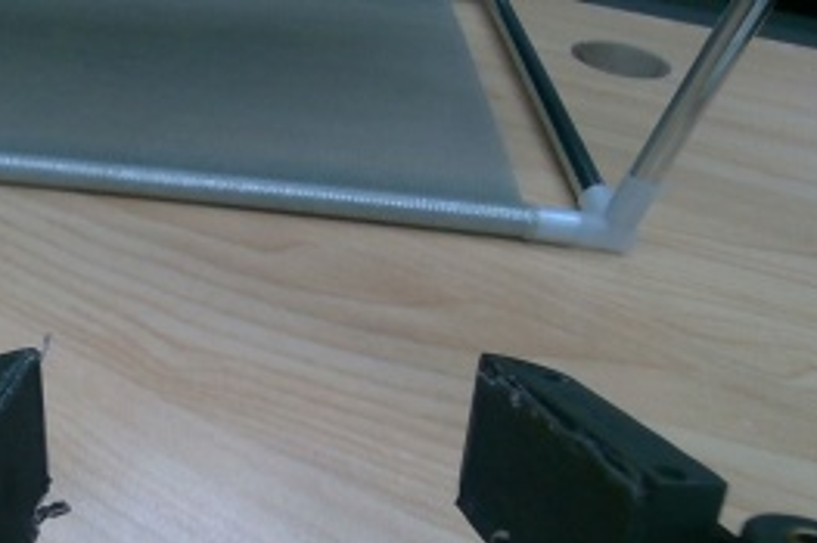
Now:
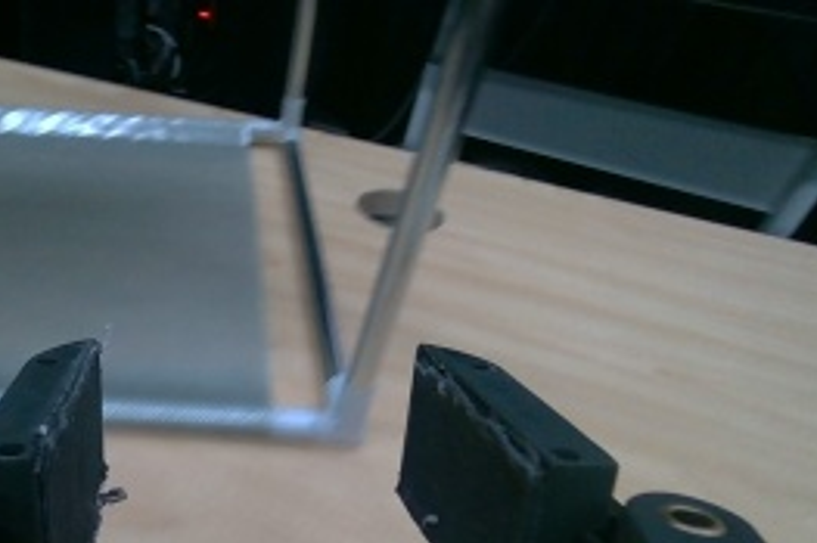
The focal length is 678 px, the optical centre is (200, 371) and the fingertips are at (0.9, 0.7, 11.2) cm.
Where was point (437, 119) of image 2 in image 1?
out of view
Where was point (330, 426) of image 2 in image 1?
[598, 230]
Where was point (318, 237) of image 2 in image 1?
[544, 79]
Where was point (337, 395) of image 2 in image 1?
[603, 202]
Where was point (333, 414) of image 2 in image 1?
[604, 217]
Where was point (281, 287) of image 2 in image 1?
[509, 118]
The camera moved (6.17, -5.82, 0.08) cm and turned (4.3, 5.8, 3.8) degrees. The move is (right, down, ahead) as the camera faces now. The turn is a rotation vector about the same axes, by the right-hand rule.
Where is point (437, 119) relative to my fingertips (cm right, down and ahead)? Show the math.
Match in image 1: out of view, so can't triangulate
Depth ≈ 17.9 cm
Right of the camera = (x − centre x) × depth ÷ focal length = (437 − 200) × 17.9 ÷ 678 = 6.3 cm
Down from the camera = (y − centre y) × depth ÷ focal length = (119 − 371) × 17.9 ÷ 678 = -6.7 cm
From the fingertips = (right, down, depth) − fingertips = (6.3, -6.7, 17.9) − (0.9, 0.7, 11.2) = (5.4, -7.4, 6.7) cm
Would the fingertips close on that exact spot? no
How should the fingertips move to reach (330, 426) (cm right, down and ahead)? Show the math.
Match in image 1: (598, 230)
Lens distortion: small
Without the rotation = (598, 230) rotated by (-4.3, -5.8, -3.8) degrees = (498, 266)
Disparity in x = 498 − 330 = 168 px
Pixels from centre = 498 − 200 = 298 px
Depth = (focal length × move right − pixels from centre × move ahead) ÷ disparity = (678 × 6.17 − 298 × 0.08) ÷ 168 = (4183.26 − 23.84) ÷ 168 = 4159.42 ÷ 168 = 24.8 cm
Right of the camera = (x − centre x) × depth ÷ focal length = (330 − 200) × 24.8 ÷ 678 = 4.8 cm
Down from the camera = (y − centre y) × depth ÷ focal length = (426 − 371) × 24.8 ÷ 678 = 2.0 cm
From the fingertips = (right, down, depth) − fingertips = (4.8, 2.0, 24.8) − (0.9, 0.7, 11.2) = (3.9, 1.3, 13.6) cm
Would the fingertips close on that exact spot? no
